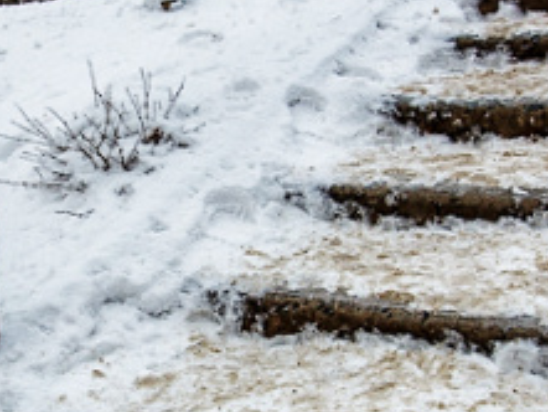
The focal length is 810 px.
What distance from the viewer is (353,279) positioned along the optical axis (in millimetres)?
2054

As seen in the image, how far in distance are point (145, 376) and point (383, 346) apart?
55cm

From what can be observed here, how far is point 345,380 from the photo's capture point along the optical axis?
5.88 feet

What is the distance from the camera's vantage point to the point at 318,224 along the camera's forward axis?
2.39 m

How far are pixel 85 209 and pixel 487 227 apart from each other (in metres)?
1.19

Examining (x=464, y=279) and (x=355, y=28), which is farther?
(x=355, y=28)

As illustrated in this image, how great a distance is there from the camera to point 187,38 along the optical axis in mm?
3711

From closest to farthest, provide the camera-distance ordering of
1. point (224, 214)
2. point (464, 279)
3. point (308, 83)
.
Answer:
1. point (464, 279)
2. point (224, 214)
3. point (308, 83)

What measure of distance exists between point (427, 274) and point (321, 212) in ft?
1.61

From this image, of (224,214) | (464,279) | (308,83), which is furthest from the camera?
(308,83)

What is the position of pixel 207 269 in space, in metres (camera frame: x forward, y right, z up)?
(2.19, -0.17, -0.16)

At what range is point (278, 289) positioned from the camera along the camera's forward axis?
2.05 m

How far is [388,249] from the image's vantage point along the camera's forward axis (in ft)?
7.21

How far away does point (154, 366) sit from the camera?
195 centimetres

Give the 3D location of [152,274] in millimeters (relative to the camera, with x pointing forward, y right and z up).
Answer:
(2192, -313, -174)

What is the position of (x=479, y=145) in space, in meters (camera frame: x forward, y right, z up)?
(2.61, 0.68, 0.20)

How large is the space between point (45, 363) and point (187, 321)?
14.0 inches

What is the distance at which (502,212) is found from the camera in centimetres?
220

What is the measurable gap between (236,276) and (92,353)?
15.7 inches

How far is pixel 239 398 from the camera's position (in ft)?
5.88

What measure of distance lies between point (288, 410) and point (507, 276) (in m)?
0.63
